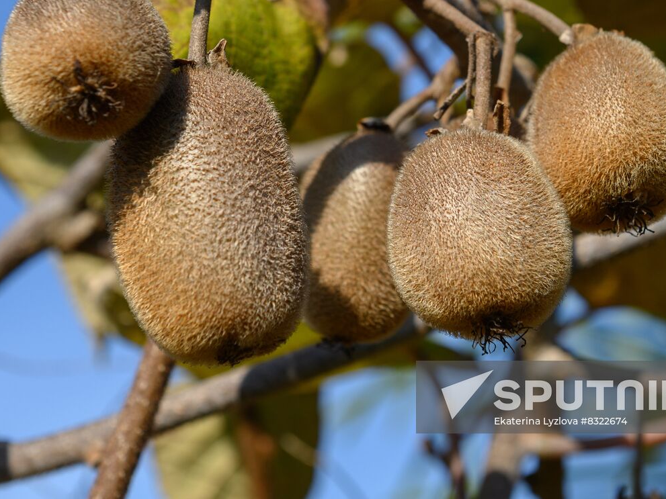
Tell me the width of the kiwi fruit @ (210, 221) in the real world. Use meters. Answer: 0.039
farther from camera: the kiwi fruit @ (210, 221) or the thin twig @ (517, 5)? Answer: thin twig
The kiwi fruit @ (210, 221), length end to end (meters)? Answer: 0.062
